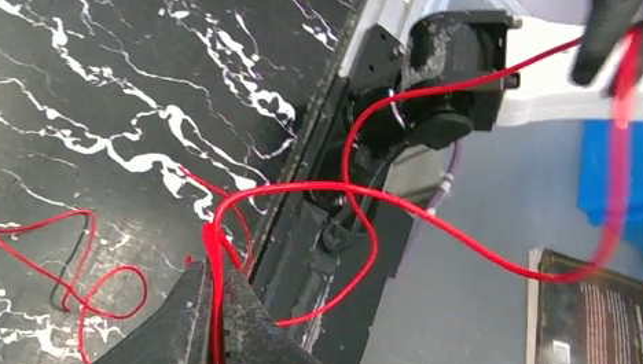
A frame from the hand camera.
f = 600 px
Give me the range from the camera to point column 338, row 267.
About 50.2 centimeters.

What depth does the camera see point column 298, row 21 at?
About 53.5 centimeters.

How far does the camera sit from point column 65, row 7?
About 40.1 centimeters.

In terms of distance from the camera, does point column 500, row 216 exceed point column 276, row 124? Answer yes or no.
Yes.

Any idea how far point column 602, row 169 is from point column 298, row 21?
About 40.9 centimeters.

